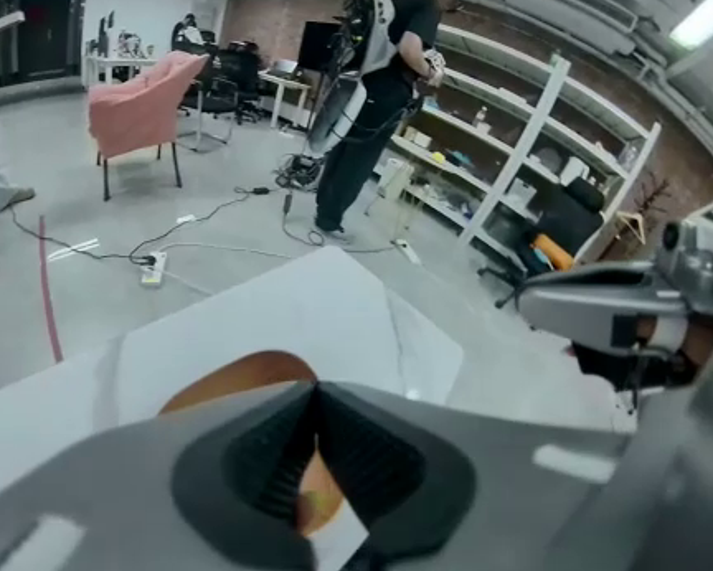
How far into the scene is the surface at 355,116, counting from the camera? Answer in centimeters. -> Approximately 105.1 centimeters.
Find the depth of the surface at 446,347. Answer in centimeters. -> That's 65.1 centimeters.
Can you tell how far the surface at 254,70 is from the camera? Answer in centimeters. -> Roughly 265.8 centimeters.
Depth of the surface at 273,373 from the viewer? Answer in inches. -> That's 14.0 inches.
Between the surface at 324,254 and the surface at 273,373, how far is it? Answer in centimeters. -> About 41.7 centimeters.
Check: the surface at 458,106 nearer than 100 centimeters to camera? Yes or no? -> No.
